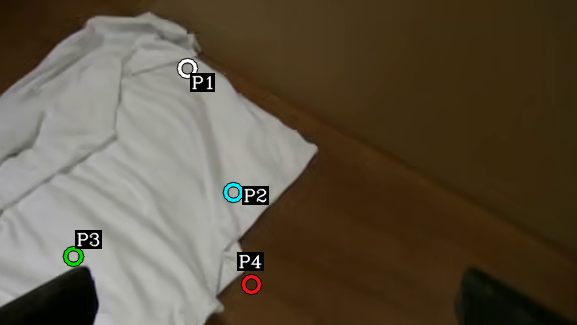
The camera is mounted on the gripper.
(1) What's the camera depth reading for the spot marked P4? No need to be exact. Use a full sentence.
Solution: From where the picture was taken, the spot marked P4 is about 39 cm away.
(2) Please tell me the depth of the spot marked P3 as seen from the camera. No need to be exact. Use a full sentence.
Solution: From the lens, the spot marked P3 is about 31 cm away.
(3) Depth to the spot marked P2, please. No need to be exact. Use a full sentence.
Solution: From the lens, the spot marked P2 is about 44 cm away.
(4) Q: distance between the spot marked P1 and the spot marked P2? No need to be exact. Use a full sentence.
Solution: The Euclidean distance from the spot marked P1 to the spot marked P2 measures 19 cm.
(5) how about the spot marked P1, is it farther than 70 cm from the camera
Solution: No.
